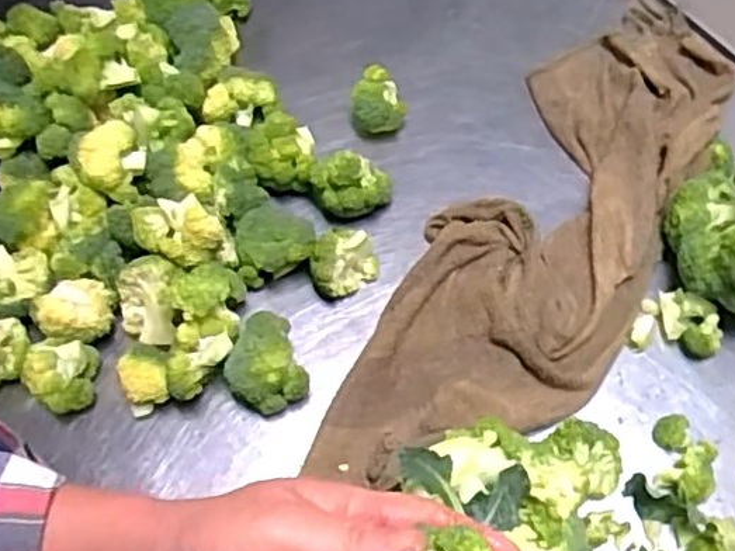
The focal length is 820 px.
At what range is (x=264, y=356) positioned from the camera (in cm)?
52.6

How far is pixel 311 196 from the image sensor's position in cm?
60.6

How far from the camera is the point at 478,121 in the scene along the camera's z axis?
0.66 meters

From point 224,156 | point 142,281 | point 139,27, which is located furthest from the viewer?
point 139,27

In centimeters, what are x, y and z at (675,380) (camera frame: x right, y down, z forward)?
(21.2, 7.2, 55.0)

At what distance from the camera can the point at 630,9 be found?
0.70m

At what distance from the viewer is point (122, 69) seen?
0.62 m

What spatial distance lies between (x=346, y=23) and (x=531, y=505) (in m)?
0.45

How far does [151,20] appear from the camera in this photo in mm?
689

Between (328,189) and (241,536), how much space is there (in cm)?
32.5

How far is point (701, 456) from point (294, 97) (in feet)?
1.37

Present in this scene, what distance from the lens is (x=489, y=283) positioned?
1.825 ft

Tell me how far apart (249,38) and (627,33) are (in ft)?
1.05

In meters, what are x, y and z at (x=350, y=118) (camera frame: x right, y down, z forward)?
(-0.013, -0.123, 0.661)

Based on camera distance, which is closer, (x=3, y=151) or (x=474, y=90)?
(x=3, y=151)

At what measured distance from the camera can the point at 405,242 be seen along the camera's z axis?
2.022 ft

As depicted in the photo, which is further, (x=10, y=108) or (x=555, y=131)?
(x=555, y=131)

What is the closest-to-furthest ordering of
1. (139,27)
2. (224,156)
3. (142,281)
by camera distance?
(142,281) → (224,156) → (139,27)

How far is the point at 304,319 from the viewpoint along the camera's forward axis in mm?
587

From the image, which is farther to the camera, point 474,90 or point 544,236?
point 474,90

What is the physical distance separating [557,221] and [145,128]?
311 mm

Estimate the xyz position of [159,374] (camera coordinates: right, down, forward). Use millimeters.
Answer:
(-132, 64, 531)

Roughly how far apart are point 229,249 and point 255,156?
0.08 m
